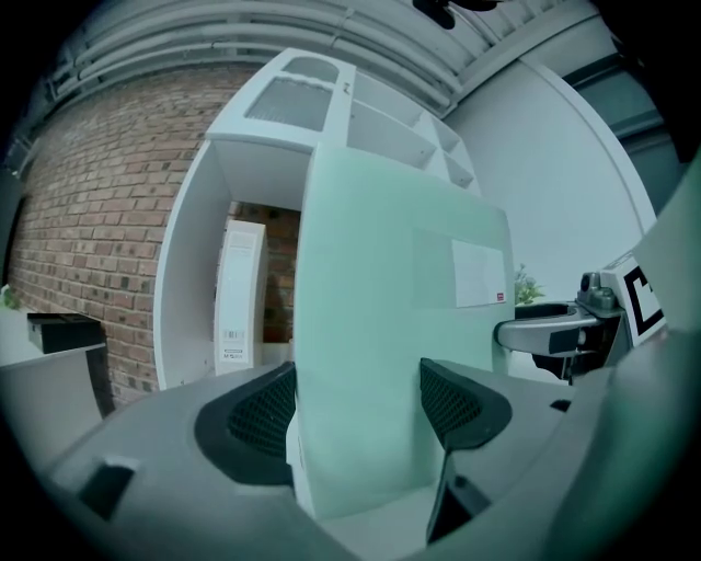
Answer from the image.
How long would a straight line from point [336, 358] to point [389, 302] be? [m] A rough figure will do. -> Approx. 0.04 meters.
What's the distance to point [288, 398] from the camera position? [m] A rough figure will do. -> Approx. 0.07 meters.
Does point [246, 359] lie farther from the camera than point [389, 302]? (yes/no) -> Yes.
Need the farther of point [266, 302] and point [336, 358] from the camera. -> Point [266, 302].
Based on this photo, what's the distance between point [374, 419] and point [381, 189]? [m] A rough figure will do. -> Approx. 0.14 meters.
From the camera, how far is point [381, 189]? [m] A rough figure will do. -> Approx. 0.09 meters.
If I'm looking through this camera, how far away is point [374, 419]? [m] A rough figure will do. -> Approx. 0.08 meters.
